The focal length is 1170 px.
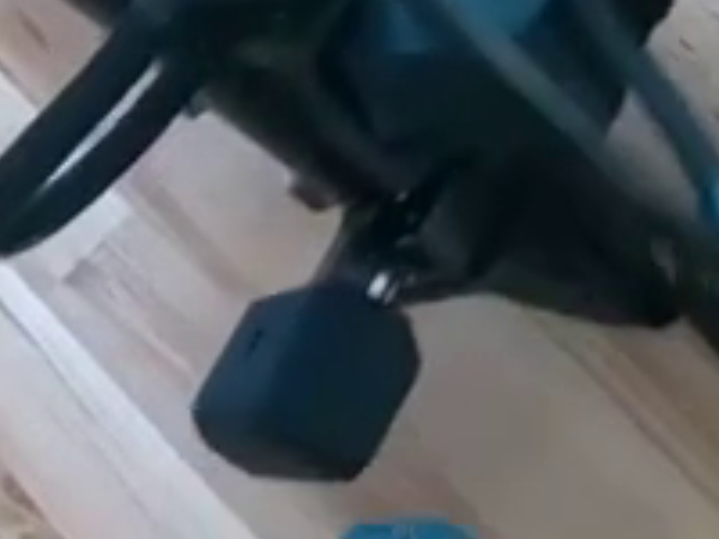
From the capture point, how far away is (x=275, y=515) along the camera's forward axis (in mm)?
348

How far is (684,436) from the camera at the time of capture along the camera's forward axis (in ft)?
1.104

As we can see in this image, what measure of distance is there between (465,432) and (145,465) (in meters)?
0.101

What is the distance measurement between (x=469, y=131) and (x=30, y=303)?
18.8cm

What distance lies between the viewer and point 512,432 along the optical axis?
34.5 centimetres

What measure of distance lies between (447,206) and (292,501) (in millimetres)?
115

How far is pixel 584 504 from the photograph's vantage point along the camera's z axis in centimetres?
33.4

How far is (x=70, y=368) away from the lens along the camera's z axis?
37.8 centimetres

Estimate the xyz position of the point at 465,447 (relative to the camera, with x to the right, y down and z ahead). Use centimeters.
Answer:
(3.1, 5.3, 34.6)

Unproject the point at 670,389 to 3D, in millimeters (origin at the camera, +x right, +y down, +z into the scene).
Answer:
(90, 36, 342)

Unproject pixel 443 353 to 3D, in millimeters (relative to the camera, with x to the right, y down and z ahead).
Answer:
(25, 26, 358)

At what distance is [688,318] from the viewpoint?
34.7cm

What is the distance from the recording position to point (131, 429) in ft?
1.202

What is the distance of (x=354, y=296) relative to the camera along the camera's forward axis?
297 mm

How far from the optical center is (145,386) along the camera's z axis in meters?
0.371

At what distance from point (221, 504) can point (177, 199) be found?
0.107m

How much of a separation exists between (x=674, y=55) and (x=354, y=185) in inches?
5.62

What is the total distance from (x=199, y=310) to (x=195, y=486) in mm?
58
